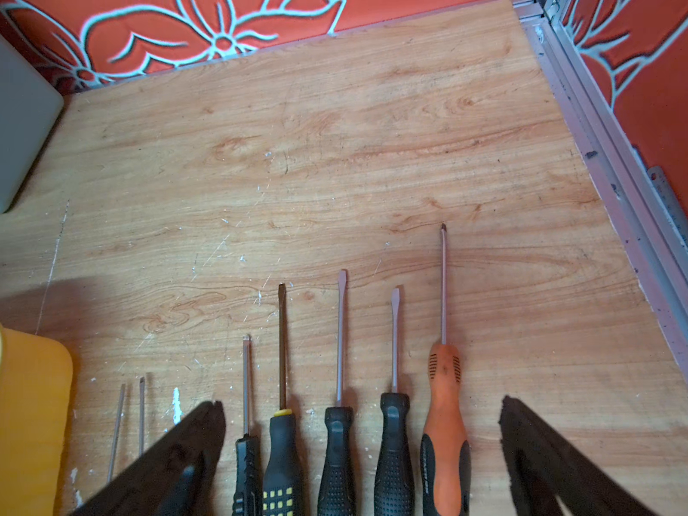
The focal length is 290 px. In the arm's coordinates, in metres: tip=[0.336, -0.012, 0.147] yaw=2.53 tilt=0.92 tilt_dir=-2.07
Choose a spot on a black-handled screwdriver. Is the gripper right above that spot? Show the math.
Black-handled screwdriver: pixel (395, 474)
Where the gripper would land: (386, 410)
Gap right in the picture ≈ 0.005 m
Gap up in the picture ≈ -0.033 m
Picture right, in the arm's axes = (cos(yaw), sin(yaw)) = (cos(2.53), sin(2.53)) = (-0.819, 0.574)
Picture up, in the arm's axes = (-sin(yaw), cos(yaw)) = (-0.574, -0.819)
Move = gap right × picture right + gap up × picture up = 0.005 × (-0.819, 0.574) + (-0.033) × (-0.574, -0.819) = (0.015, 0.030) m
Goal = tip + move = (0.336, -0.012) + (0.015, 0.030) = (0.351, 0.018) m
Distance to move = √(0.015² + 0.030²) = 0.034 m
Lined up (within 0.02 m)? 0.034 ≥ 0.02, so no
